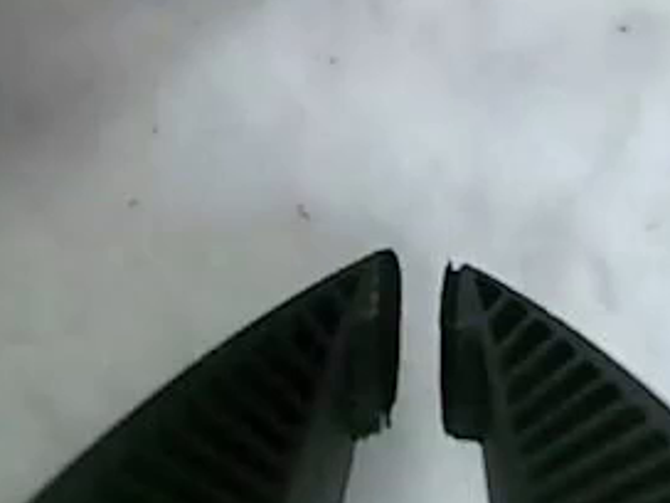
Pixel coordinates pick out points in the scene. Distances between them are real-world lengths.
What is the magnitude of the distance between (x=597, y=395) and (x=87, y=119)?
0.10 metres

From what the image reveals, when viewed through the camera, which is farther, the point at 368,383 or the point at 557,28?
the point at 557,28

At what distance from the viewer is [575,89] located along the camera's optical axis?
0.17 m

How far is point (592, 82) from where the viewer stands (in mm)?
169

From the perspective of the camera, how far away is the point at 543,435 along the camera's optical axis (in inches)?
4.23

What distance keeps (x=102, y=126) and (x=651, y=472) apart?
0.11m

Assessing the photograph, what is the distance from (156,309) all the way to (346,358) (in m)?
0.06

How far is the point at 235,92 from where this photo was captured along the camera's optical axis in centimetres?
17.4

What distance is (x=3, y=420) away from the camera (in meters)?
0.18

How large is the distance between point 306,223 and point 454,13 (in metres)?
0.04

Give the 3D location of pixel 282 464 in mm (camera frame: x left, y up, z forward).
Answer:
(5, -20, 107)

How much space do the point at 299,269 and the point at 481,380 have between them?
2.30 inches

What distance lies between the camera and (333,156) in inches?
6.83

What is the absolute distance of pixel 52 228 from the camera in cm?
17.7

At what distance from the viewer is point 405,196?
173mm

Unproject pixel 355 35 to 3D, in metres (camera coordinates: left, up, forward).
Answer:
(-0.003, 0.034, 0.173)

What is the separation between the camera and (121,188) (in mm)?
176

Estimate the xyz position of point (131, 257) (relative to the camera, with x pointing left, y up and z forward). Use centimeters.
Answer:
(3.1, -0.1, 17.6)

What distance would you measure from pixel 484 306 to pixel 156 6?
3.03 inches

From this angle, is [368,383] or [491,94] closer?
[368,383]
